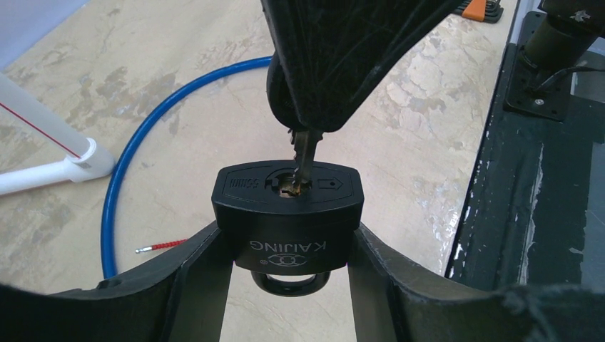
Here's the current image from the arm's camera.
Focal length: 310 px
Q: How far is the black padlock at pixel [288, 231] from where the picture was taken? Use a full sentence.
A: Seen from the camera, the black padlock at pixel [288, 231] lies at a depth of 11.1 cm.
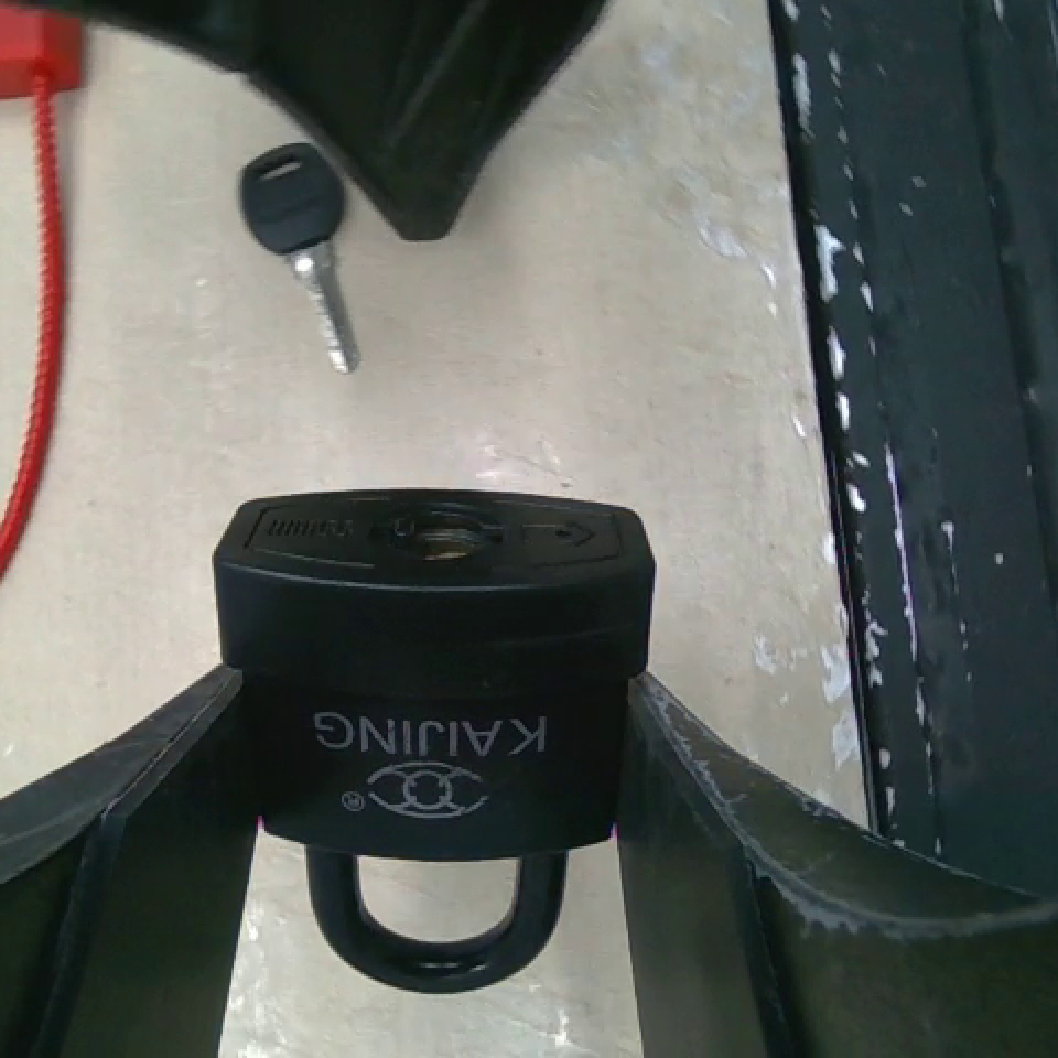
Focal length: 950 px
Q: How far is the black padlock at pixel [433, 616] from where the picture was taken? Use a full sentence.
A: Seen from the camera, the black padlock at pixel [433, 616] lies at a depth of 11.2 cm.
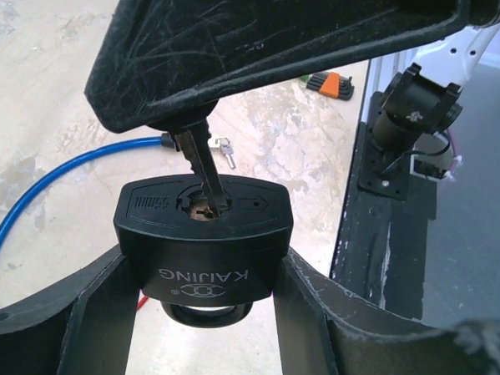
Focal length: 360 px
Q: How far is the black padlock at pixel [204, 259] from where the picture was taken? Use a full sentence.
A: Seen from the camera, the black padlock at pixel [204, 259] lies at a depth of 11.1 cm.
